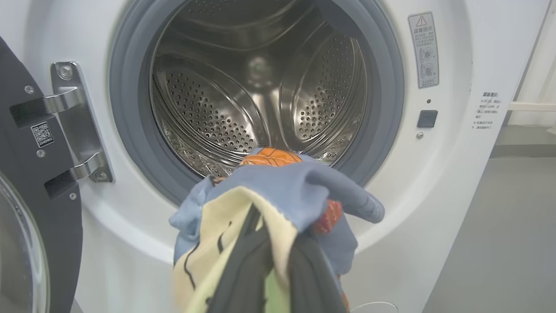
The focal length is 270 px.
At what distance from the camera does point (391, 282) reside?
17.53 inches

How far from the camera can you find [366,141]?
0.352 meters

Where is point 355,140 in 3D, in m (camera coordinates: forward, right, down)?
(0.381, 0.109, -0.023)

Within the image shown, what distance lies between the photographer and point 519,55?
0.279 m

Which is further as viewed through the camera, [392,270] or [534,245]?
[534,245]

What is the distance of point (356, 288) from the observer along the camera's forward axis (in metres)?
0.444

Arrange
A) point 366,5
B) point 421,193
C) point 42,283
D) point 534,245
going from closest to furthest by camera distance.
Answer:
1. point 42,283
2. point 366,5
3. point 421,193
4. point 534,245

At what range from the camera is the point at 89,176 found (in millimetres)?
323

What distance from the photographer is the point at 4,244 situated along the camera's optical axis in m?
0.188

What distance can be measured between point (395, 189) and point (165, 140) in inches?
12.68

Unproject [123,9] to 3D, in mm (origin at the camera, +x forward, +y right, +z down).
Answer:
(242, -143, -136)

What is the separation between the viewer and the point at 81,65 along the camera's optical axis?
0.865 ft

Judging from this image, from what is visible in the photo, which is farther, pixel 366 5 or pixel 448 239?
pixel 448 239

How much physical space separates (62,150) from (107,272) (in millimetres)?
202

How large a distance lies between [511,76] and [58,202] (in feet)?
1.624

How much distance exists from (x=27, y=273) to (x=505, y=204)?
1.211m

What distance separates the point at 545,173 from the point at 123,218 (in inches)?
60.17

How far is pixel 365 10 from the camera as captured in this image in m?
0.260

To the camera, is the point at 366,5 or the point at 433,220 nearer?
the point at 366,5

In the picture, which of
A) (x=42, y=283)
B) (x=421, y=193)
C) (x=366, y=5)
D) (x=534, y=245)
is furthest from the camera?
(x=534, y=245)

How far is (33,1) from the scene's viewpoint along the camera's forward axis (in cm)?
22.2

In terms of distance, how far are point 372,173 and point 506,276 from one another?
1.990 ft

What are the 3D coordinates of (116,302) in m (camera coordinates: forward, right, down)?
(0.406, -0.239, 0.216)
